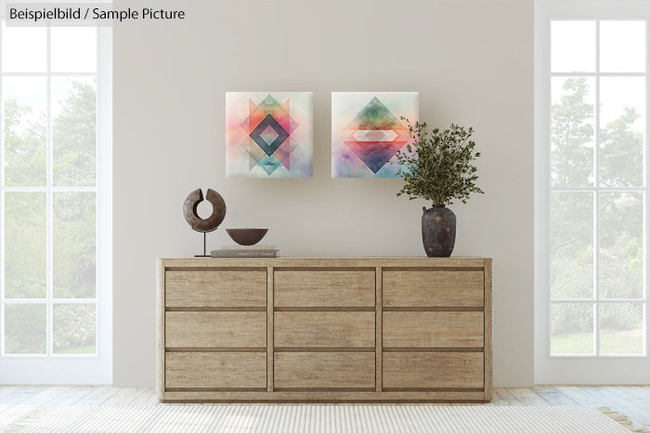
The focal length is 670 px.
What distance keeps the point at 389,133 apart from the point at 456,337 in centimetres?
119

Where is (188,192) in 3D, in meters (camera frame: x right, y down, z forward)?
(-0.79, -0.14, 3.90)

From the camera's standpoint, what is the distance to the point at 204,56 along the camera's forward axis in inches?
154

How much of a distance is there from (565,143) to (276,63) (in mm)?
1793

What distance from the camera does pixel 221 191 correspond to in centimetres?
389

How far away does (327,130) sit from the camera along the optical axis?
392 centimetres

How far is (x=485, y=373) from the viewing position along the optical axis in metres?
3.47

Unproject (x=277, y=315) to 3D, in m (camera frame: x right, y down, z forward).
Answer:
(-0.25, 0.51, 3.46)

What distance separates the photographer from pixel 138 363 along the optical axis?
387 centimetres

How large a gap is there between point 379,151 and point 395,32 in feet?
2.35

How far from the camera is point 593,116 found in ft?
13.3

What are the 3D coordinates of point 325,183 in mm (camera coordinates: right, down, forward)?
(3, -194, 3902)

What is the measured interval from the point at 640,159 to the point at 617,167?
0.14 m

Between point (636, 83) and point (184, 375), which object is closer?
point (184, 375)

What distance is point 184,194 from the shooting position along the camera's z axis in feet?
12.8

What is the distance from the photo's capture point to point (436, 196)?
3.62 metres

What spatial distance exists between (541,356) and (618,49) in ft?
6.25

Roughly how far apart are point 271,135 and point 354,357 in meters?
1.31

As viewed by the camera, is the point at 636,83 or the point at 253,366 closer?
the point at 253,366

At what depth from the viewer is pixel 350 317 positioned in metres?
3.46
